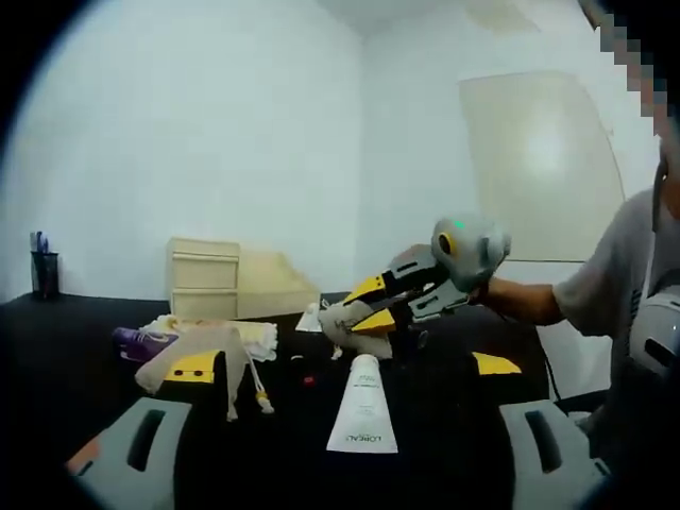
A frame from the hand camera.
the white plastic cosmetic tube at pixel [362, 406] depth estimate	139 millimetres
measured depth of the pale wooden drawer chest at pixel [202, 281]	338 millimetres
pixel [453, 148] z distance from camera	700 millimetres
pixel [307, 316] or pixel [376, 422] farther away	Pixel [307, 316]
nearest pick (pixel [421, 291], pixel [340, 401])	Pixel [340, 401]
